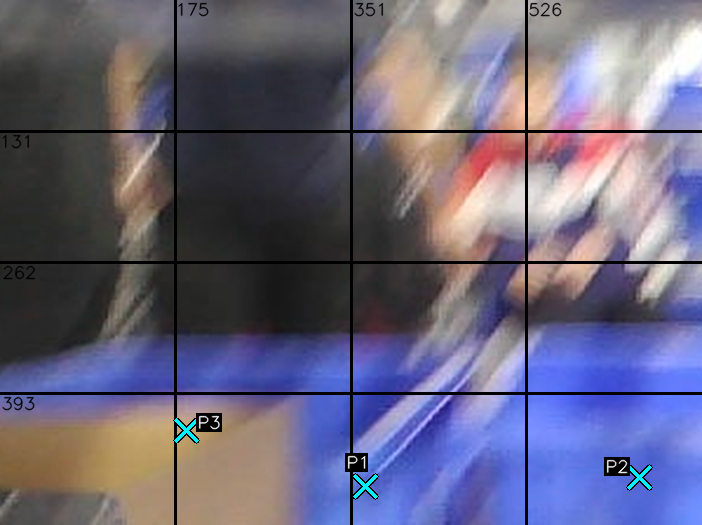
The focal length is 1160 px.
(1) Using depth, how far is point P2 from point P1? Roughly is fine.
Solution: 16 cm.
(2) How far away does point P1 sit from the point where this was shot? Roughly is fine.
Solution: 68 cm.
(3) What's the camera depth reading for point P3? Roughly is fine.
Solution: 65 cm.
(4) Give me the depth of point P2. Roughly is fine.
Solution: 68 cm.
